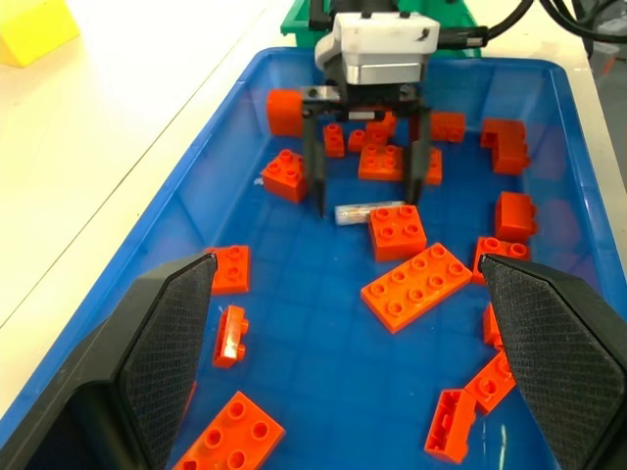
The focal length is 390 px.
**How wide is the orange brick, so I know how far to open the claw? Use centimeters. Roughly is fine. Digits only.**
3

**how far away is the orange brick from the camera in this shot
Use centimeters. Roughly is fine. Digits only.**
24

